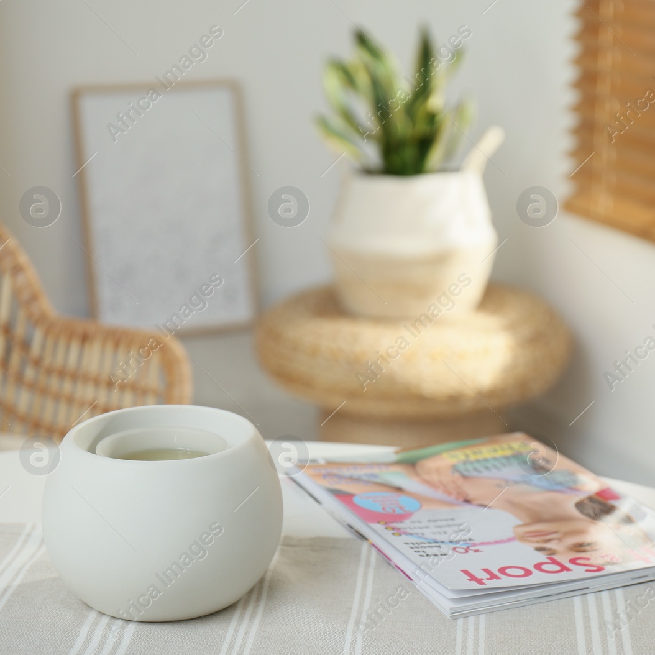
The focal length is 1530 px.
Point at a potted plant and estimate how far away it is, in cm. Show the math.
Pixel: (406, 186)
Edges: (365, 33), (422, 313)
Size in the image = √((422 - 365)² + (313 - 33)²) = 286 px
Physical size ≈ 38.5 cm
Depth = focal length × physical size / size in the image = 1530 × 38.5 / 286 = 206.0 cm
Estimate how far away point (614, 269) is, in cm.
211.7
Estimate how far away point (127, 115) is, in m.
2.355
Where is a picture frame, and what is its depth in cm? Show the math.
Pixel: (167, 205)
Edges: (147, 84), (187, 334)
Size in the image = √((187 - 147)² + (334 - 84)²) = 253 px
Physical size ≈ 39.9 cm
Depth = focal length × physical size / size in the image = 1530 × 39.9 / 253 = 241.3 cm
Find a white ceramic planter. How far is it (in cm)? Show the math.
Pixel: (163, 517)
Edges: (43, 533), (280, 501)
Size in the image = √((280 - 43)² + (533 - 501)²) = 239 px
Physical size ≈ 16.1 cm
Depth = focal length × physical size / size in the image = 1530 × 16.1 / 239 = 103.1 cm
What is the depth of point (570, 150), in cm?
218.9
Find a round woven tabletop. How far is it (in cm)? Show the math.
Pixel: (416, 355)
Edges: (258, 355), (568, 352)
Size in the image = √((568 - 258)² + (355 - 352)²) = 310 px
Physical size ≈ 40.8 cm
Depth = focal length × physical size / size in the image = 1530 × 40.8 / 310 = 201.4 cm
